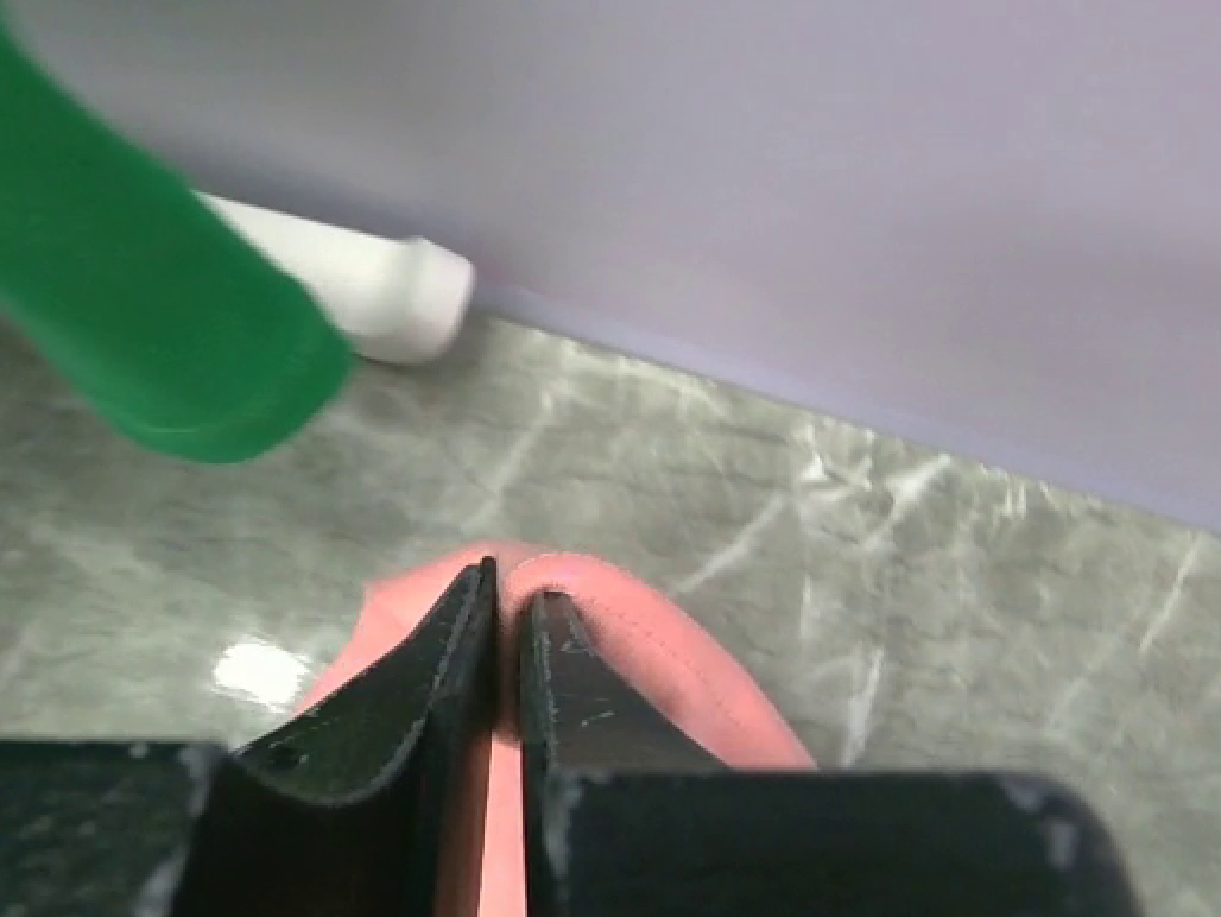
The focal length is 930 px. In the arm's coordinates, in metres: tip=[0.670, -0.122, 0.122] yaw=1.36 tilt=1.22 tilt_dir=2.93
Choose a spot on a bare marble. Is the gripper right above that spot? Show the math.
Bare marble: pixel (36, 578)
Going straight down, the gripper lands at: (530, 671)
Gap right in the image ≈ -0.137 m
Gap up in the image ≈ 0.024 m
Image right, in the arm's axes = (cos(yaw), sin(yaw)) = (cos(1.36), sin(1.36)) = (0.209, 0.978)
Image up, in the arm's axes = (-sin(yaw), cos(yaw)) = (-0.978, 0.209)
Move = gap right × image right + gap up × image up = -0.137 × (0.209, 0.978) + 0.024 × (-0.978, 0.209) = (-0.052, -0.129) m
Target = tip + move = (0.670, -0.122) + (-0.052, -0.129) = (0.618, -0.251) m
Length of the move = √((-0.052)² + (-0.129)²) = 0.139 m
Lined up (within 0.02 m)? 0.139 ≥ 0.02, so no
